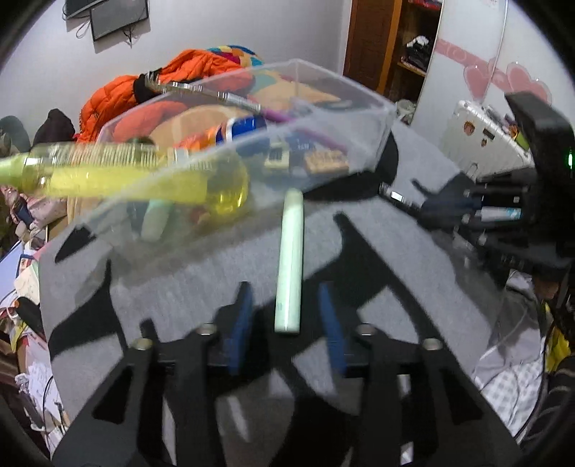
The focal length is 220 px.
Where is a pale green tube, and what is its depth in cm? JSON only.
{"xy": [288, 297], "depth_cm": 13.0}
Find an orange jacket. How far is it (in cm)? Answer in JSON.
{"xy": [194, 65], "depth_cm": 51.6}
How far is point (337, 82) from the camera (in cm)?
19.1
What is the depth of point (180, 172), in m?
0.113
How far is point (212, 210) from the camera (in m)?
0.153
